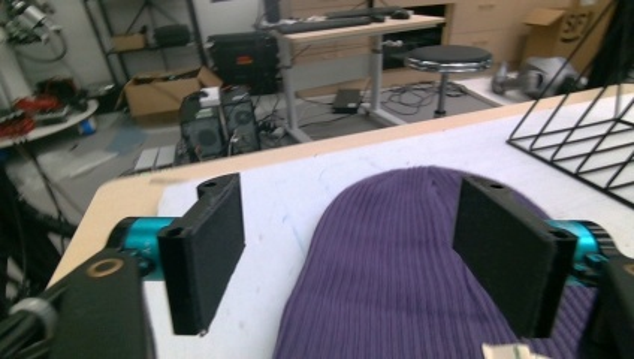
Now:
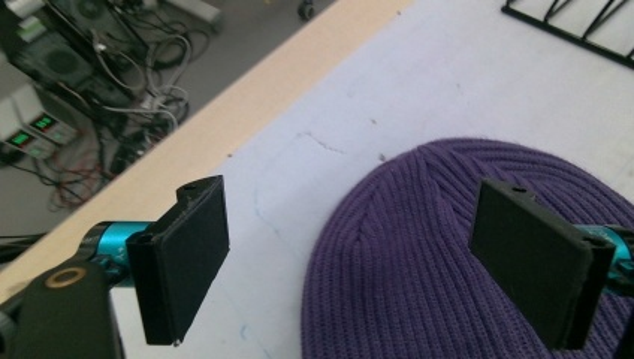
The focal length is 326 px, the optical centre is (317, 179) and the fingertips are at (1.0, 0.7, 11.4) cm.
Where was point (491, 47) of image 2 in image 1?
[493, 154]
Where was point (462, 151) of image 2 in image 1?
[457, 173]
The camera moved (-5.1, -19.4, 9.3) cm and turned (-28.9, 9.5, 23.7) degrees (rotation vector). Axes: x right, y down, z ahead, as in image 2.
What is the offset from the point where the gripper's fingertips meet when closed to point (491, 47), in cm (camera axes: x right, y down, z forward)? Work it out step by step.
In image 1: (493, 154)
Lens distortion: small
Without the rotation = (493, 154) rotated by (28.9, -9.5, -23.7) degrees = (396, -97)
Shift in y = -97 - 47 = -144 px
Pixels from centre = -97 - 179 = -276 px
Depth = (focal length · move down - pixels from centre · move ahead) / shift = (326 · (-19.4) - (-276) · 9.3) / (-144) = (-6324.4 - (-2566.8)) / (-144) = -3757.6 / (-144) = 26.1 cm
Right of the camera ≈ 14.1 cm
Down from the camera ≈ -10.7 cm
From the fingertips = (right, down, depth) - fingertips = (14.1, -10.7, 26.1) - (1.0, 0.7, 11.4) = (13.1, -11.4, 14.7) cm
Between the fingers? no
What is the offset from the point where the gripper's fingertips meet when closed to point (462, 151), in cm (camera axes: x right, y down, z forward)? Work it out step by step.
In image 1: (457, 173)
Lens distortion: small
Without the rotation = (457, 173) rotated by (28.9, -9.5, -23.7) degrees = (365, -55)
Shift in y = -55 - 151 = -206 px
Pixels from centre = -55 - 179 = -234 px
Depth = (focal length · move down - pixels from centre · move ahead) / shift = (326 · (-19.4) - (-234) · 9.3) / (-206) = (-6324.4 - (-2176.2)) / (-206) = -4148.2 / (-206) = 20.1 cm
Right of the camera = (x - centre x) · depth / focal length = (462 - 317) · 20.1 / 326 = 8.9 cm
Down from the camera = (y - centre y) · depth / focal length = (151 - 179) · 20.1 / 326 = -1.7 cm
From the fingertips = (right, down, depth) - fingertips = (8.9, -1.7, 20.1) - (1.0, 0.7, 11.4) = (7.9, -2.4, 8.7) cm
Between the fingers? no
